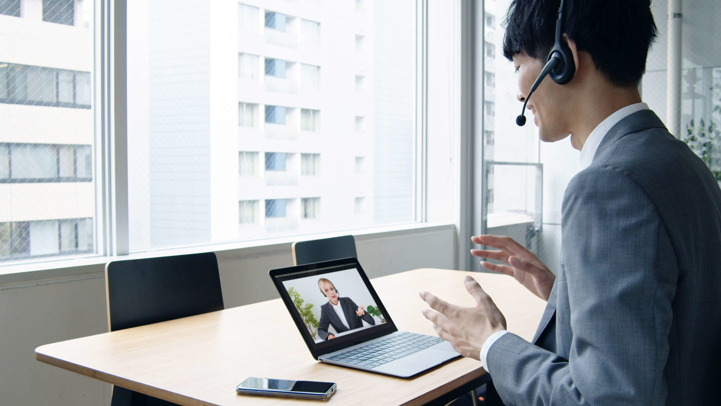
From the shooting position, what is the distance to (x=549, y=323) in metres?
0.98

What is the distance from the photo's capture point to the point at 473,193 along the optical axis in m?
4.36

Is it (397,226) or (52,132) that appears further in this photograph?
(397,226)

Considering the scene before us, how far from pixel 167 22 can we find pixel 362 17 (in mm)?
1603

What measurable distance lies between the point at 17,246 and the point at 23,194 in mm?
212

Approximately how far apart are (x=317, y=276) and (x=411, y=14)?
342cm

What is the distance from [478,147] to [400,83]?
81 centimetres

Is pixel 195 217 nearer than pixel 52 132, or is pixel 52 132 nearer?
pixel 52 132

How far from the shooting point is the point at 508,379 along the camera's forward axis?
87 centimetres

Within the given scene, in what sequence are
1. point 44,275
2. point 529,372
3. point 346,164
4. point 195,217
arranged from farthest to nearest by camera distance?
point 346,164 → point 195,217 → point 44,275 → point 529,372

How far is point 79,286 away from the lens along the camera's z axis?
2.09 metres

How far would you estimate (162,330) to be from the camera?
1567 millimetres

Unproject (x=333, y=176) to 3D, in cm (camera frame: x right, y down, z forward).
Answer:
(-18, -18, 363)

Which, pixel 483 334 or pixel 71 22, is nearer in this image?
pixel 483 334

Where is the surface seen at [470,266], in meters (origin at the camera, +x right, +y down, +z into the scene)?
(0.91, 0.53, 4.45)

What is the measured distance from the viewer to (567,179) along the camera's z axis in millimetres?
3945

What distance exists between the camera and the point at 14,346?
1.92 metres

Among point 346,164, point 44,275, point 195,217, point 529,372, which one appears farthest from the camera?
point 346,164

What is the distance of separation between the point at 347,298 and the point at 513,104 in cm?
323

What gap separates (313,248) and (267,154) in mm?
1010

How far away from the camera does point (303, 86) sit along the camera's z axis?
134 inches

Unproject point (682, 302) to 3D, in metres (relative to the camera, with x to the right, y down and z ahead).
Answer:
(0.45, 0.14, 0.75)

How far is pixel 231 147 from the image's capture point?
2.97m
